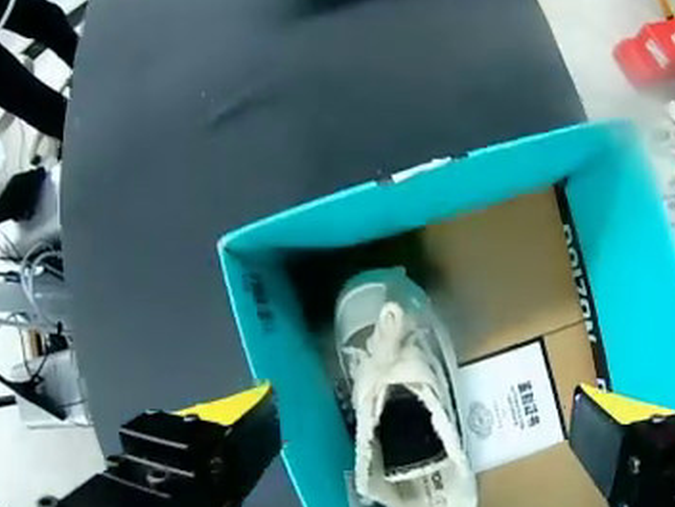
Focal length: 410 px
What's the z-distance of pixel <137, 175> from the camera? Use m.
Depth: 0.454 meters.
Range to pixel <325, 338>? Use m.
Approximately 0.377 meters.
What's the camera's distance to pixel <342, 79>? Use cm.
About 41.2 centimeters.
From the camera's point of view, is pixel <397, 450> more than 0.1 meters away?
Yes
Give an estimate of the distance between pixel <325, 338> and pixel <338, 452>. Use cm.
10.8 centimeters
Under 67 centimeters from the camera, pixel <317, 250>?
Yes
